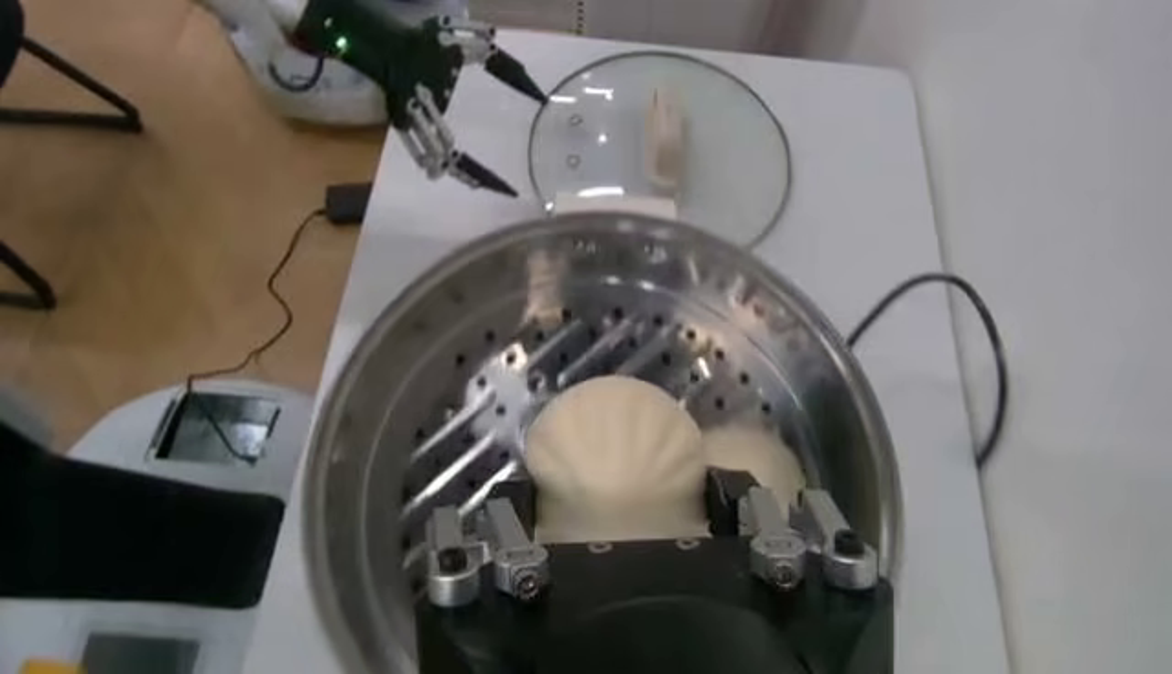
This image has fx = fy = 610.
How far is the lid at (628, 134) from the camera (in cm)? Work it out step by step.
True size ≈ 27.3 cm
Edges: (537, 116), (787, 165)
Size in the image = √((787 - 537)² + (165 - 116)²) = 255 px
Distance from the camera = focal length × true size / size in the image = 610 × 27.3 / 255 = 65.3 cm
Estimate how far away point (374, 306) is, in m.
0.574
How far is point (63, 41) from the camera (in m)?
1.666
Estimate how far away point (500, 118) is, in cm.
66.3
